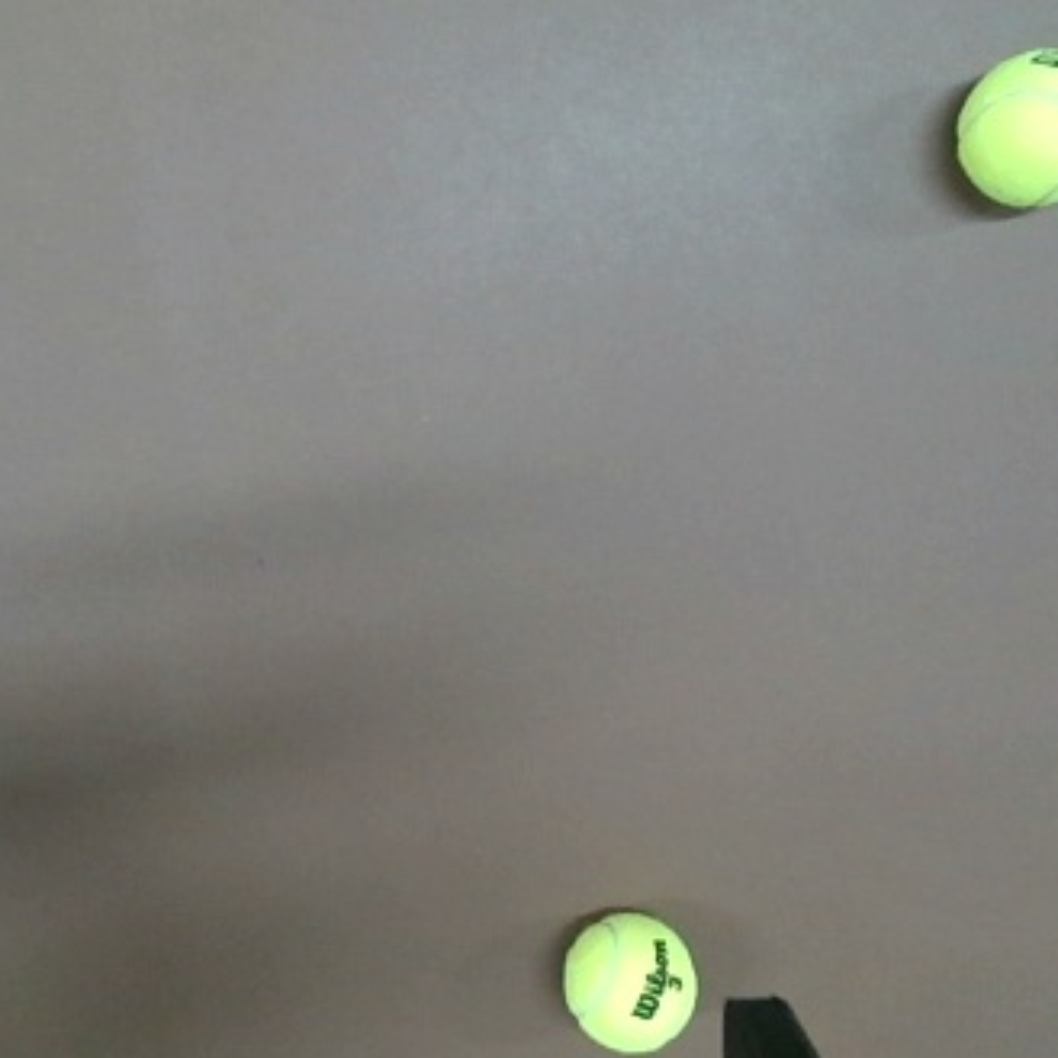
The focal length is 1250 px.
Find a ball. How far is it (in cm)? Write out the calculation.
Location: (628, 985)
Edges: (579, 933), (679, 1033)
Size in the image = √((679 - 579)² + (1033 - 933)²) = 141 px
True size ≈ 6.8 cm
Depth = focal length × true size / size in the image = 1250 × 6.8 / 141 = 60.3 cm
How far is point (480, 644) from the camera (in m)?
0.635
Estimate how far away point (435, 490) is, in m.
0.618
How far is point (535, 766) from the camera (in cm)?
64.8
